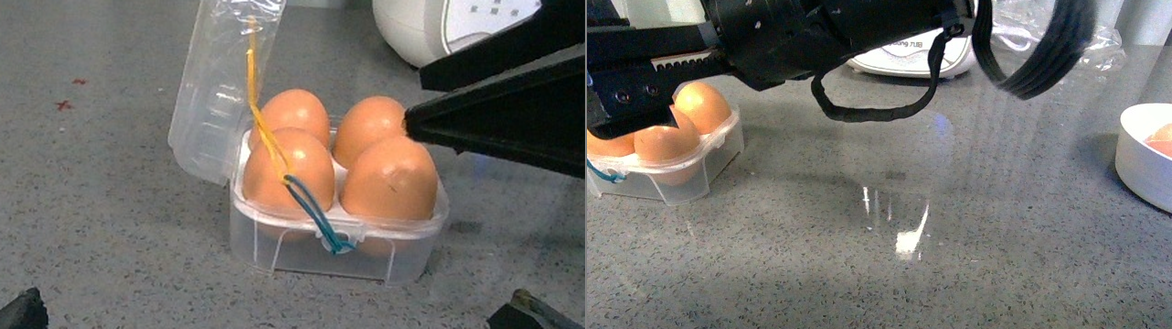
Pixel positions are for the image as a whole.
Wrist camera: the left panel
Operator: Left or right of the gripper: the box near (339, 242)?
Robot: right
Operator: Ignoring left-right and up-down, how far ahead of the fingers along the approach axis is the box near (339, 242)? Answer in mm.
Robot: 116
